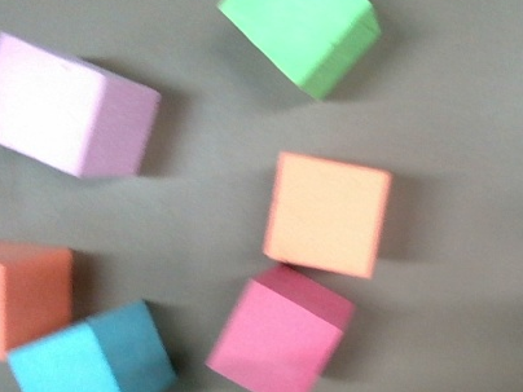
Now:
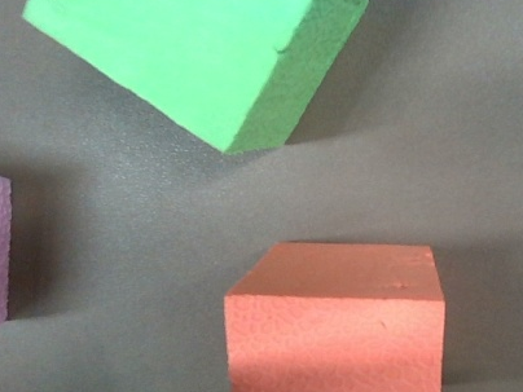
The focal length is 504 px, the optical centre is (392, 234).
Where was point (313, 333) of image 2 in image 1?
[322, 179]
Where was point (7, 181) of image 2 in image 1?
[158, 94]
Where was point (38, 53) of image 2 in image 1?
[195, 27]
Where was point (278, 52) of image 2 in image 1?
[331, 44]
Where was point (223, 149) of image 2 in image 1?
[299, 85]
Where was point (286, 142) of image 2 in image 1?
[323, 99]
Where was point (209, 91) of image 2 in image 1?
[296, 55]
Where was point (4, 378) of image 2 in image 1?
[124, 211]
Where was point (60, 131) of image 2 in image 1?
[196, 71]
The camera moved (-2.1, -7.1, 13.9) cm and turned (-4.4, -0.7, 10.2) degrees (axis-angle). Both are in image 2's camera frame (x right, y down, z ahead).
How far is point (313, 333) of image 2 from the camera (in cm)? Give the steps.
In image 1: (322, 179)
Lens distortion: small
Corrected for the turn = (322, 179) rotated by (4.4, 0.7, -10.2) degrees = (315, 153)
Parallax in y = 153 - 333 = -180 px
Pixels from centre = 153 - 234 = -81 px
Depth = (focal length · move down - pixels from centre · move ahead) / parallax = (504 · (-7.1) - (-81) · 13.9) / (-180) = (-3578.4 - (-1125.9)) / (-180) = -2452.5 / (-180) = 13.6 cm
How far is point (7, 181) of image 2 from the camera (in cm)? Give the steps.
In image 1: (158, 94)
Lens distortion: too large to triangulate
Depth by eye ≈ 19.1 cm
